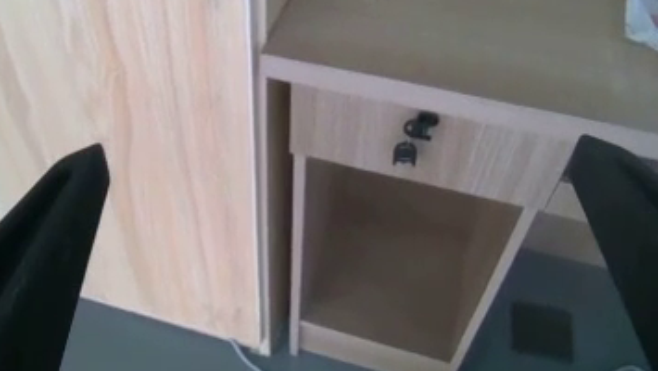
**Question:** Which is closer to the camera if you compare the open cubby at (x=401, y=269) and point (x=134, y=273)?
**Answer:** Point (x=134, y=273).

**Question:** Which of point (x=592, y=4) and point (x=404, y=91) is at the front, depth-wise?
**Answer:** Point (x=404, y=91).

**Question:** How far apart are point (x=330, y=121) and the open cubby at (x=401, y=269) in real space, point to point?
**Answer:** Around 47.3 cm.

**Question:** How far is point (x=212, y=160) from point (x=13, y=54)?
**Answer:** Around 23.9 cm.

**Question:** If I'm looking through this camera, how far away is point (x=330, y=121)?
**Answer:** Around 60.7 cm.

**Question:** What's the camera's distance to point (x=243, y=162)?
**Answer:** Around 66.1 cm.

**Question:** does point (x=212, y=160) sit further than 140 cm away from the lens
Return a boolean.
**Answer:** False

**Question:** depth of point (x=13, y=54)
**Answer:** Around 62.0 cm.

